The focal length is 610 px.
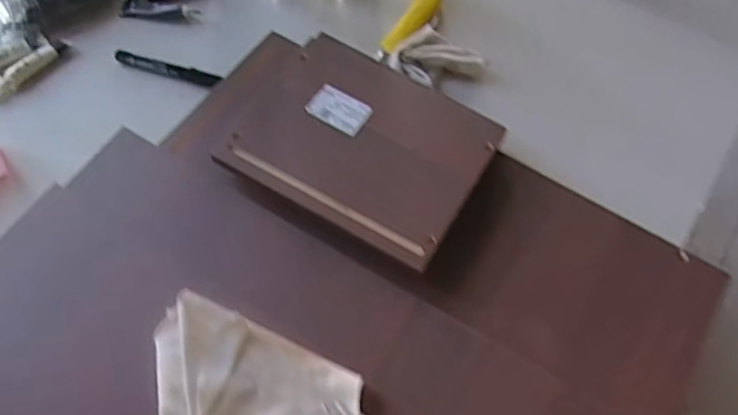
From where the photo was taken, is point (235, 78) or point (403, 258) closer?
point (403, 258)

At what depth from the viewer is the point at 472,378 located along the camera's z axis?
531mm

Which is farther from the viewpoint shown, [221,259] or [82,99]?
[82,99]

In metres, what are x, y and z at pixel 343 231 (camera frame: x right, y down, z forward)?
(-0.025, 0.023, 0.593)

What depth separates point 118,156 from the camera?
64.7 centimetres

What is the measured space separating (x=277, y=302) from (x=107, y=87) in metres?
0.368

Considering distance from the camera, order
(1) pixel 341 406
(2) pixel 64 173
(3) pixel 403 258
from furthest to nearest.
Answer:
(2) pixel 64 173
(3) pixel 403 258
(1) pixel 341 406

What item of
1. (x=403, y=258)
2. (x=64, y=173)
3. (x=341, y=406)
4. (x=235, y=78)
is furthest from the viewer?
(x=235, y=78)

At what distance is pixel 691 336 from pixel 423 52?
41.9cm

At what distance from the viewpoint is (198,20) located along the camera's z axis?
788mm

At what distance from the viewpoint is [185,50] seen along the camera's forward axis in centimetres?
75.8

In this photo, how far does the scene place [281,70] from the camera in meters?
0.695

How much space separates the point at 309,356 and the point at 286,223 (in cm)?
13.9

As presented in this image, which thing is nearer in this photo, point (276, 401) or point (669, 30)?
point (276, 401)

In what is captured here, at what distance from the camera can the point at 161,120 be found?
68.7 cm

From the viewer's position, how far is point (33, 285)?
1.811 feet

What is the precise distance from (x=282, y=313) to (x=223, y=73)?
0.330 m

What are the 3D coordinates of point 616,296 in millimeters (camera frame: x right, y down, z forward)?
(238, 85, 586)

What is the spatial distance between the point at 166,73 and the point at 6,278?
305 millimetres

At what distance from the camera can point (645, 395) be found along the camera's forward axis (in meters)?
0.544

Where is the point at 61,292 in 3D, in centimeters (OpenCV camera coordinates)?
(-27.9, 7.8, 55.4)

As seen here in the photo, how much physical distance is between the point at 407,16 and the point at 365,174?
0.858 ft

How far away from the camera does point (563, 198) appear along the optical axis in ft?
2.101
